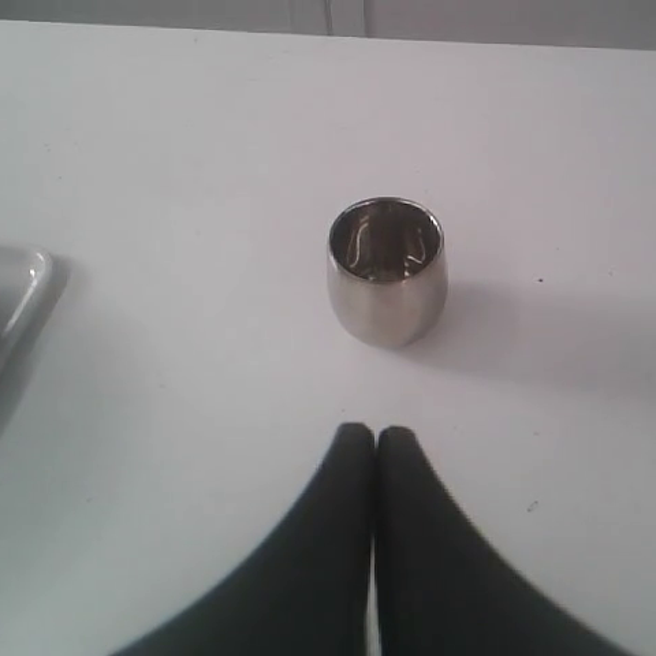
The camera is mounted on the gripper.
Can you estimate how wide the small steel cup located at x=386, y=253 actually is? 7.0 centimeters
